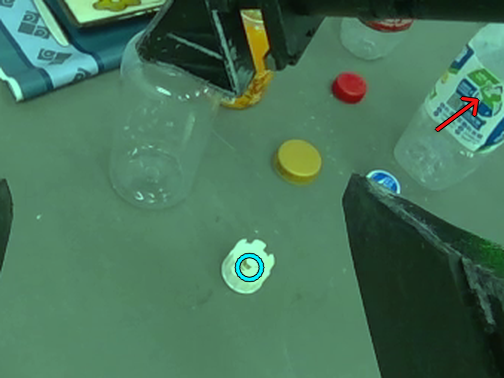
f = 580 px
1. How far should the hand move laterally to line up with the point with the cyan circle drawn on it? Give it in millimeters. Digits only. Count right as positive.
54
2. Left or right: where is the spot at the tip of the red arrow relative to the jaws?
right
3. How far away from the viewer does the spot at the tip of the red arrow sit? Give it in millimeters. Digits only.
427
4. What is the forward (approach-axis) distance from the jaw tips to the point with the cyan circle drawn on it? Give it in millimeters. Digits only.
105
